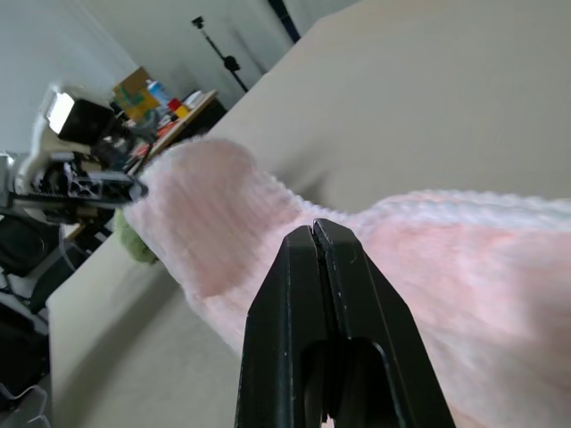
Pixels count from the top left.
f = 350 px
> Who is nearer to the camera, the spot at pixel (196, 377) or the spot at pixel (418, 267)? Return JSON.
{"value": "spot at pixel (418, 267)"}
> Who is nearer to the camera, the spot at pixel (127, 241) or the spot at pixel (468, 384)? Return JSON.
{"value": "spot at pixel (468, 384)"}
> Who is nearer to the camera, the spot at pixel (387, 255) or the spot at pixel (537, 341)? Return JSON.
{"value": "spot at pixel (537, 341)"}
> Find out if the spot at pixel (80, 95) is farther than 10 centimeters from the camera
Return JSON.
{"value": true}
